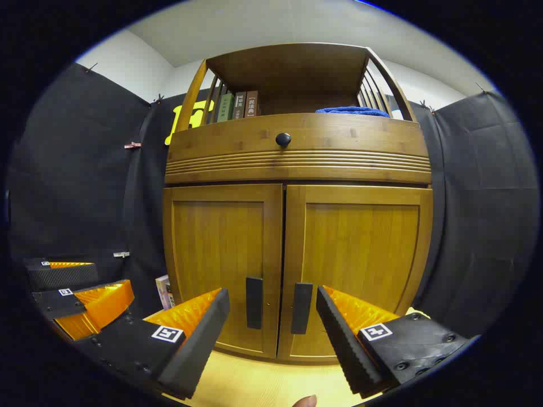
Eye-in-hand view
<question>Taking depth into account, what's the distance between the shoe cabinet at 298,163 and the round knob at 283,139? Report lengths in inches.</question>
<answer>Roughly 2.1 in</answer>
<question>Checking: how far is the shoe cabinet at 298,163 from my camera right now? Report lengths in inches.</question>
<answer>Roughly 11.9 in</answer>
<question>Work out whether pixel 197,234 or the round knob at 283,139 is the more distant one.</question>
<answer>Pixel 197,234</answer>
